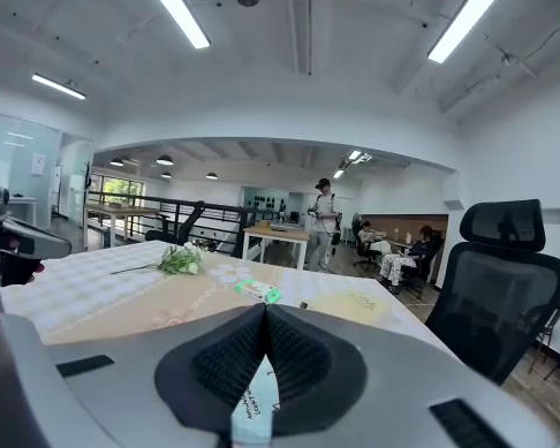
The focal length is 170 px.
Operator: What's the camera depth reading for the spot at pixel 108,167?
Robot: 4.21 m or so.
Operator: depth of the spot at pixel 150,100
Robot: Somewhere near 2.74 m.
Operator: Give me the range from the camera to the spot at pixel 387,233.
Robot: Looks like 4.40 m.
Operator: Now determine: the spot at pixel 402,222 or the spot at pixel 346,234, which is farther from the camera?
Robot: The spot at pixel 346,234, by depth.
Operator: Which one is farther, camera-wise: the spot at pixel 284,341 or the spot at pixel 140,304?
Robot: The more distant is the spot at pixel 140,304.
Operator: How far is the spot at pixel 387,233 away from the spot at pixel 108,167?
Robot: It comes to 9.08 m.
